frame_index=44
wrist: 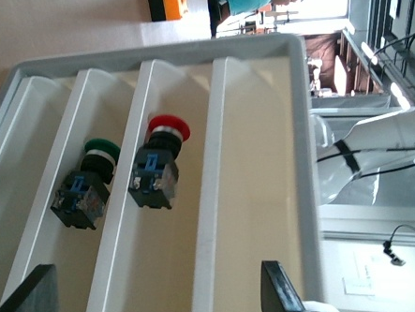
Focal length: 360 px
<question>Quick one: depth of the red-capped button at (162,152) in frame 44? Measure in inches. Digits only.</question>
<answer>11.5</answer>
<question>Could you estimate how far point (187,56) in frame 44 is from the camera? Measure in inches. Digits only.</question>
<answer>12.8</answer>
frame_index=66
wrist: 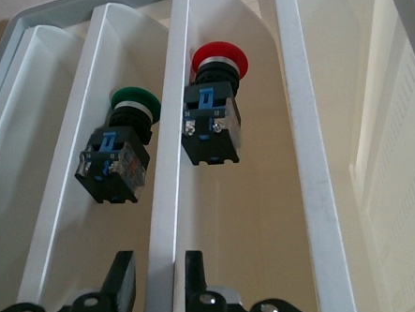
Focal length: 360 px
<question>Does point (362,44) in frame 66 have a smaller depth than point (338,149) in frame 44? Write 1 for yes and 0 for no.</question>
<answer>1</answer>
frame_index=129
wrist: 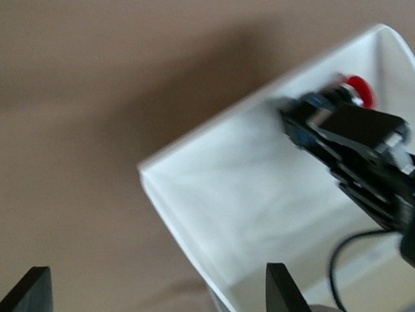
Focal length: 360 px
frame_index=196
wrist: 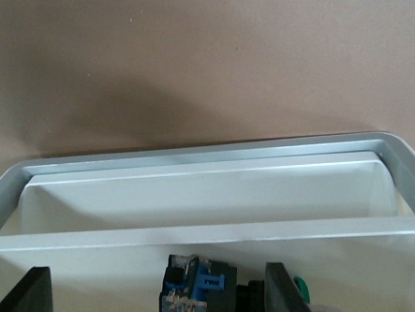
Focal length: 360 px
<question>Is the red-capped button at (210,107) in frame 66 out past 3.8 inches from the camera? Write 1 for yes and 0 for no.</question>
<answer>1</answer>
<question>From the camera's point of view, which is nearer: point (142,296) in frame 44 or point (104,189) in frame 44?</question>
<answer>point (142,296) in frame 44</answer>
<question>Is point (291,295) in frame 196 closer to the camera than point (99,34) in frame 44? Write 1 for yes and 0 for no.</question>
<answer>1</answer>
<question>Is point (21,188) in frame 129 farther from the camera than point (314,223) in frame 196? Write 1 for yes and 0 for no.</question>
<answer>1</answer>
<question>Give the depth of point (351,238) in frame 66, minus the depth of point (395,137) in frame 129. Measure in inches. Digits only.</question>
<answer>7.1</answer>
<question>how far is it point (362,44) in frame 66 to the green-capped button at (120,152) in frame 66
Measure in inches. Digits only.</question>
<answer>8.5</answer>
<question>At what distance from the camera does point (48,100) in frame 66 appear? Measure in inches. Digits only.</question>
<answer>10.6</answer>
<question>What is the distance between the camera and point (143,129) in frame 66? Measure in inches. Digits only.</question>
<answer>9.3</answer>
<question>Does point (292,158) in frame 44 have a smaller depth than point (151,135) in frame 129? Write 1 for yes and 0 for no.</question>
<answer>1</answer>
